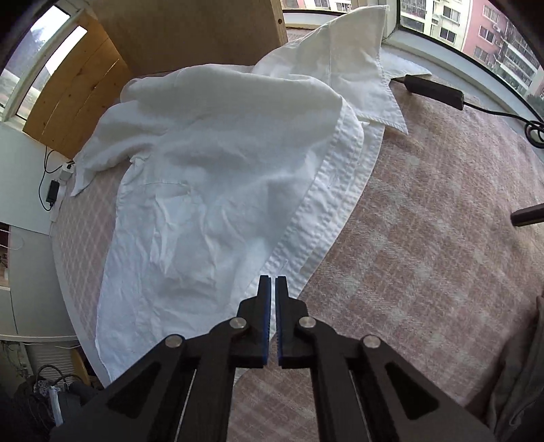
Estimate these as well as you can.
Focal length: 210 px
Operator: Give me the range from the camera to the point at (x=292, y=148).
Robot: Approximately 0.184 m.
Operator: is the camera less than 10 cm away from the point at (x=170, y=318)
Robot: No.
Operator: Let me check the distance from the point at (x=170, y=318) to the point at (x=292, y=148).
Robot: Approximately 0.208 m.
